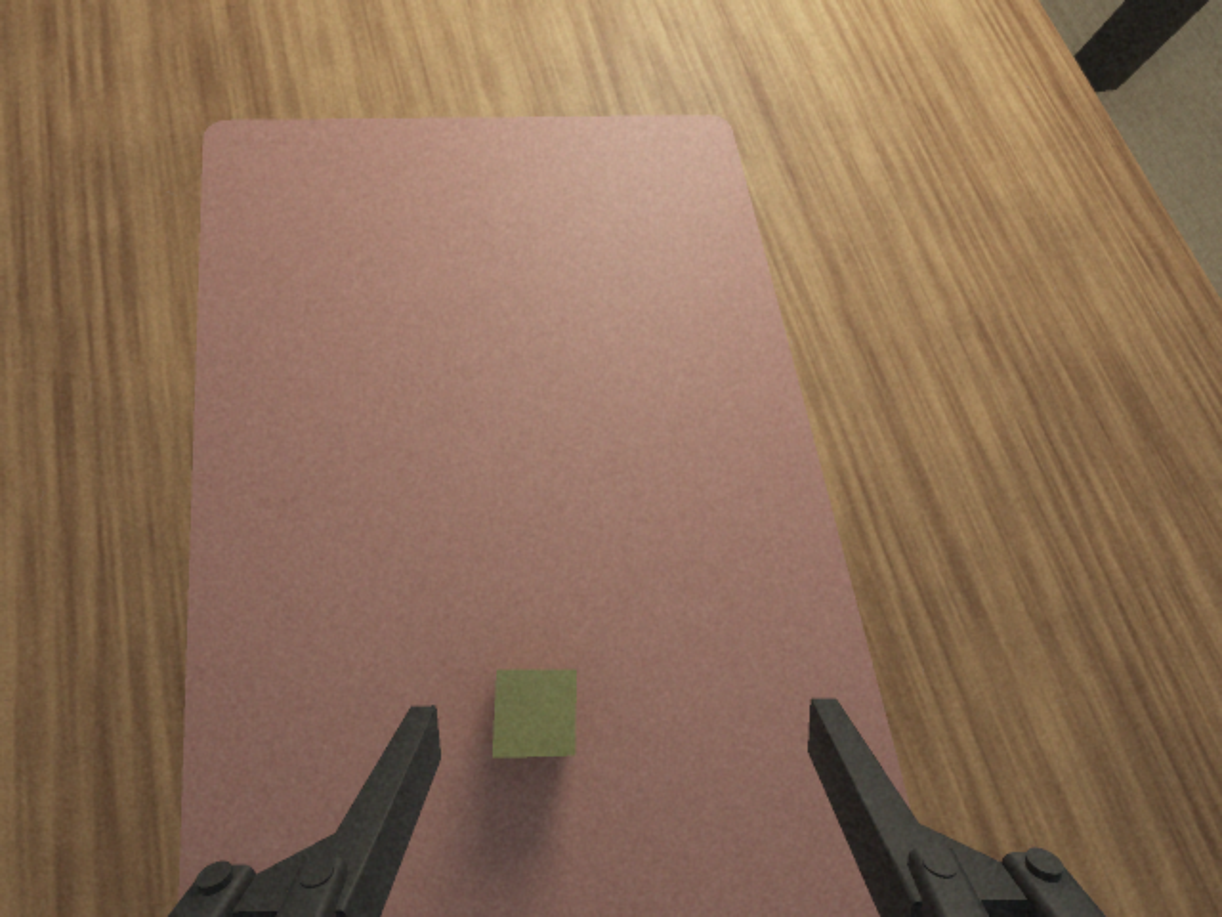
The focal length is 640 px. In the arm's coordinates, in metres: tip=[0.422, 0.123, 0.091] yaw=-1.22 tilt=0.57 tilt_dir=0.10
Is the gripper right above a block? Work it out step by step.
Block: pixel (535, 713)
Where the gripper would land: (570, 699)
Error right in the image ≈ -0.015 m
Error up in the image ≈ -0.003 m
Image right, in the arm's axes = (cos(yaw), sin(yaw)) = (cos(-1.22), sin(-1.22)) = (0.344, -0.939)
Image up, in the arm's axes = (-sin(yaw), cos(yaw)) = (0.939, 0.344)
Move = error right × image right + error up × image up = -0.015 × (0.344, -0.939) + (-0.003) × (0.939, 0.344) = (-0.008, 0.013) m
Target = tip + move = (0.422, 0.123) + (-0.008, 0.013) = (0.414, 0.136) m
Distance to move = √((-0.008)² + 0.013²) = 0.015 m
Lined up (within 0.02 m)? 0.015 < 0.02, so yes
